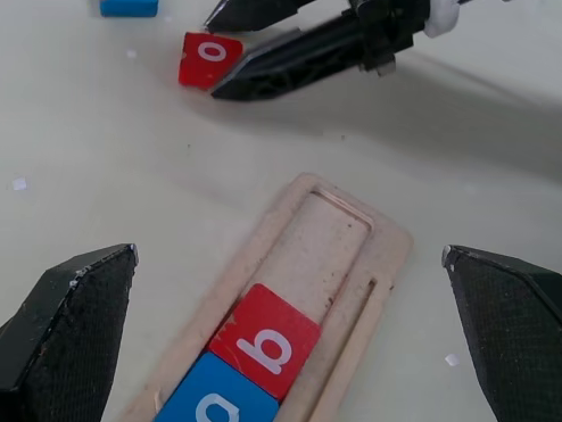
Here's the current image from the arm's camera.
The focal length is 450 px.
How far apart, point to point, are the wooden tray at 332,225 and the point at 277,155? (Unit: m) Just the number. Answer: 0.042
How far is the point at 241,253 from where the picture was taken? (Unit: m) Just the number. Answer: 0.176
Where along the depth axis is the blue block at 217,418, counting from the camera? (Unit: m) Just the number. Answer: 0.139
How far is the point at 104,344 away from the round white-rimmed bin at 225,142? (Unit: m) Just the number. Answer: can't see any round white-rimmed bin
Estimate the distance from the camera to the point at 311,301. (Unit: m) Just the number. Answer: 0.175
